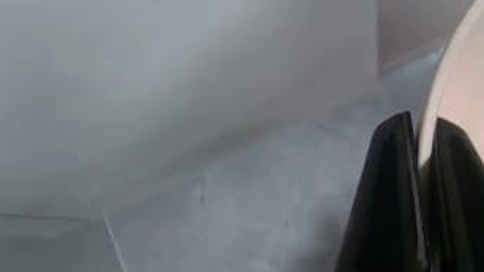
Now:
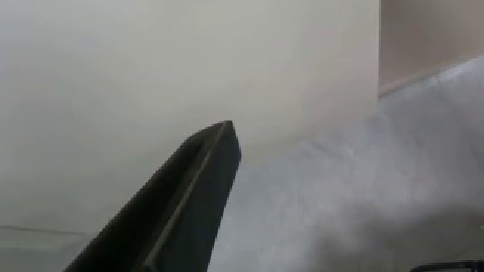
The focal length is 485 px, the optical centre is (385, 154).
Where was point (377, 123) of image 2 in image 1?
[378, 102]
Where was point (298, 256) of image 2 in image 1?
[302, 237]
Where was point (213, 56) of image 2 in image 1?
[202, 36]
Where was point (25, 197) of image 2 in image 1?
[22, 185]
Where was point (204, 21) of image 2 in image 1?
out of view
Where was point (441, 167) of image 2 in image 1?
hidden
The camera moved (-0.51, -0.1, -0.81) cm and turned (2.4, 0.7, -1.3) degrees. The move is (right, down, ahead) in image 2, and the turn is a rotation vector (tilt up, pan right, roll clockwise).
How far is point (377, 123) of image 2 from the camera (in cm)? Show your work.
Match in image 1: (378, 102)
Lens distortion: small
Corrected for the turn = (378, 102) rotated by (-2.4, -0.7, 1.3) degrees = (373, 122)
Shift in x = 373 - 377 = -4 px, too small to triangulate
Depth ≈ 71.6 cm
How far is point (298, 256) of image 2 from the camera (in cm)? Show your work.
Match in image 1: (302, 237)
Lens distortion: small
Corrected for the turn = (302, 237) rotated by (-2.4, -0.7, 1.3) degrees = (293, 256)
Shift in x = 293 - 298 = -5 px, too small to triangulate
Depth ≈ 67.0 cm
